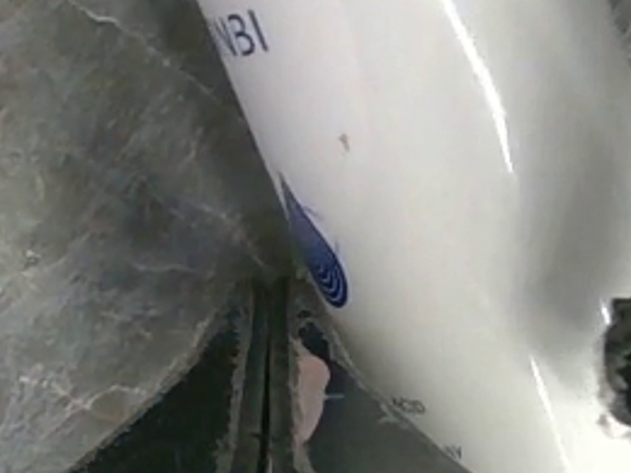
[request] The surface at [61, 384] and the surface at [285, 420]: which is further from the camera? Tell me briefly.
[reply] The surface at [61, 384] sits farther back.
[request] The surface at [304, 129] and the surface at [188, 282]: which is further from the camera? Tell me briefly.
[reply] The surface at [188, 282] sits farther back.
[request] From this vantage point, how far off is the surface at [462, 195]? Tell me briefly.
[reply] It's roughly 4.2 in from the lens.
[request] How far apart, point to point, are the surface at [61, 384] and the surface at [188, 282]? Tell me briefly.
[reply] Just about 0.9 in.
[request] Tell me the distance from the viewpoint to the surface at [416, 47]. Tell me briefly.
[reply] That's 4.0 in.
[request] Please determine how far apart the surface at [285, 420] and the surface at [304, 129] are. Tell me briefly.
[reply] It comes to 1.2 in.
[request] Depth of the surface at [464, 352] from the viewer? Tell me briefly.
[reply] Roughly 4.5 in from the viewpoint.
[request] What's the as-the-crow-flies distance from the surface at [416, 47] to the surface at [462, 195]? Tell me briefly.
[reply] I get 0.6 in.
